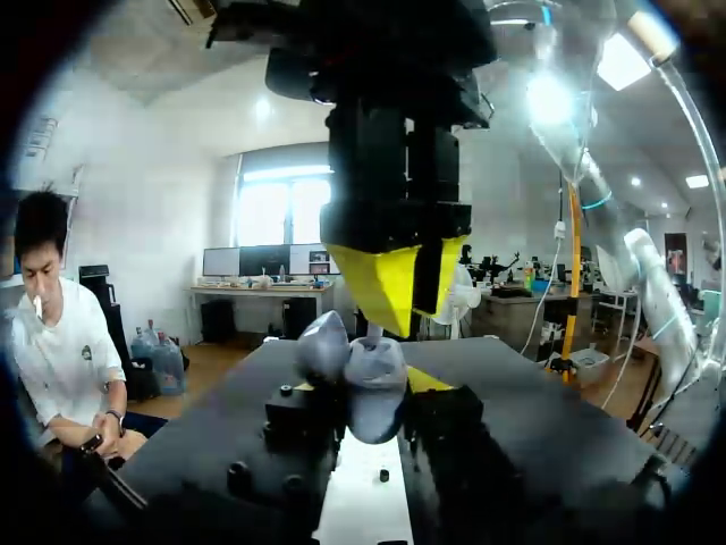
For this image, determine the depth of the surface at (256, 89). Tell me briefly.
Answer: 150cm.
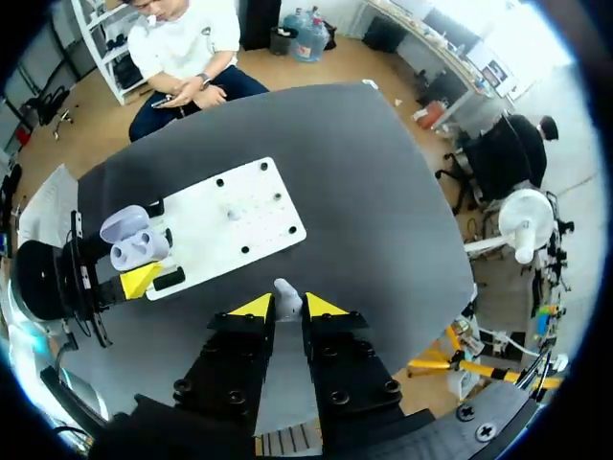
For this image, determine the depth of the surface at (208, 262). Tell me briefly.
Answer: 29cm.
